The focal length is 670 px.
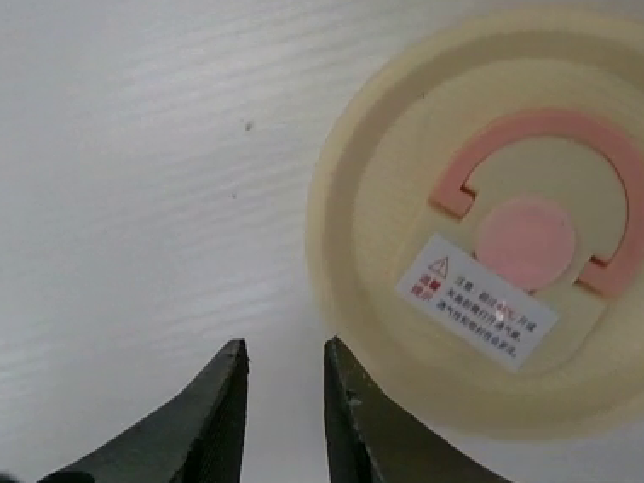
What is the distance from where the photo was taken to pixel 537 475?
20.6cm

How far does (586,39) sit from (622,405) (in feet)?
0.316

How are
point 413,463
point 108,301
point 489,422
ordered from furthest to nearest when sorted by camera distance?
point 108,301 → point 489,422 → point 413,463

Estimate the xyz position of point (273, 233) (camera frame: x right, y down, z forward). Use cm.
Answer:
(-1.5, -0.2, 20.1)

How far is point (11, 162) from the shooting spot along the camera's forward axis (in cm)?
20.7

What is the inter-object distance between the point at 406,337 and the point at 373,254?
2.5 cm

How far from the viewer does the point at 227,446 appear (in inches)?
4.18

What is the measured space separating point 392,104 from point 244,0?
0.174 feet

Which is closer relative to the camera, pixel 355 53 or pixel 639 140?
pixel 639 140

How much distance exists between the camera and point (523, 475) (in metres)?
0.207

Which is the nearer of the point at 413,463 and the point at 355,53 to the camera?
the point at 413,463

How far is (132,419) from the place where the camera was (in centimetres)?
22.1

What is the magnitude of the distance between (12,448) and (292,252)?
126 millimetres

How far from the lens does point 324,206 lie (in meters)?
0.181

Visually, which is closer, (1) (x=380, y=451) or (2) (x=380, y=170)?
(1) (x=380, y=451)

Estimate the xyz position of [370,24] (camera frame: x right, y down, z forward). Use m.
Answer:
(0.013, -0.059, 0.185)

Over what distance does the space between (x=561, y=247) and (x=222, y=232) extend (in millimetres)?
97

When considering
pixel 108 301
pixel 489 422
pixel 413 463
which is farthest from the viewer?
pixel 108 301

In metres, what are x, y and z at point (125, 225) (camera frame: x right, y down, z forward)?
(-0.061, -0.005, 0.207)

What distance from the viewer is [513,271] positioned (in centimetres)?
17.6

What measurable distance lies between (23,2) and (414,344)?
0.152 m

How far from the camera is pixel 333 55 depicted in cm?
18.8

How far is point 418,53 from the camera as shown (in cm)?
16.8
